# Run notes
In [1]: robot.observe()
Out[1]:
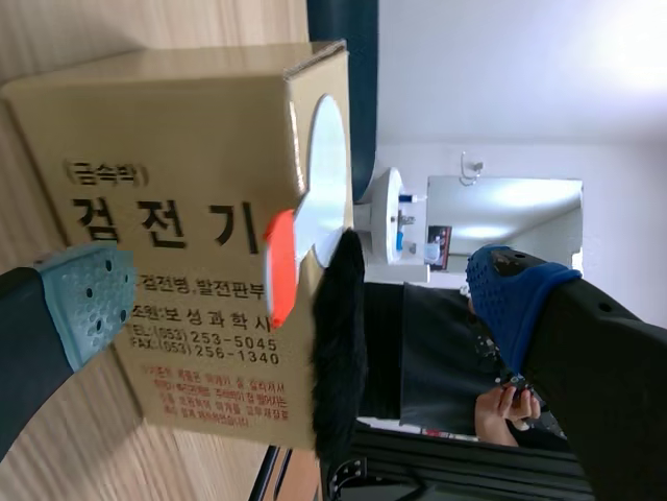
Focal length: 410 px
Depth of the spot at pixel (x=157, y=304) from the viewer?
approx. 7 in
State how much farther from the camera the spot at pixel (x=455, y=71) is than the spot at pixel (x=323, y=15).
approx. 54 in
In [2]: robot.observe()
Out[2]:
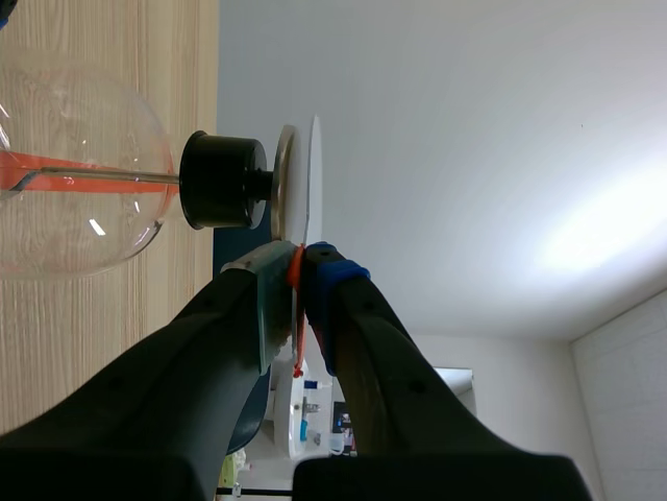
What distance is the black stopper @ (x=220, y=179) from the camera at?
approx. 6 in
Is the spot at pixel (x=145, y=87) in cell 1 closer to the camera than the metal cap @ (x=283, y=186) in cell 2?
yes
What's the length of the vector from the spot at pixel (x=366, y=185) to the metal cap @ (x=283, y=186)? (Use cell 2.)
approx. 55 in
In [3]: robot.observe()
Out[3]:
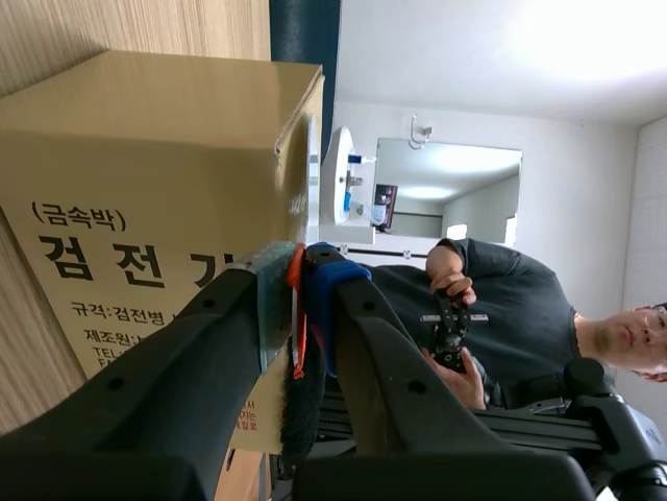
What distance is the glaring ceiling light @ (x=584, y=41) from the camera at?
approx. 69 in
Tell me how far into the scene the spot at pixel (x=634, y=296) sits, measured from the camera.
approx. 96 in
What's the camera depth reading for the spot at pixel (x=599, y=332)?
approx. 40 in
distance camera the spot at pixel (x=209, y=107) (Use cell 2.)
approx. 20 in
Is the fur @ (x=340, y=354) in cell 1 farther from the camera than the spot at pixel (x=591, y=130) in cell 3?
no
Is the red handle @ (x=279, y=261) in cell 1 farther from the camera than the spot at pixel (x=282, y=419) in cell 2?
no
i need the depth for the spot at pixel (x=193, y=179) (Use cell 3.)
approx. 5 in
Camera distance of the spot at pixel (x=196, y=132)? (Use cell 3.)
approx. 5 in
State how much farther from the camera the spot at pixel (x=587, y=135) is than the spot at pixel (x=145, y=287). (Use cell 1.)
approx. 88 in
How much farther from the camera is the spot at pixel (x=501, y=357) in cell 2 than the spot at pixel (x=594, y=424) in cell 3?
76 in
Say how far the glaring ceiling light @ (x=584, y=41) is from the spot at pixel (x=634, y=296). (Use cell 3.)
approx. 61 in
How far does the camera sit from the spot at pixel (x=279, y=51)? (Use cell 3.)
approx. 20 in
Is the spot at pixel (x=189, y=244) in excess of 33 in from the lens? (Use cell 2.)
no
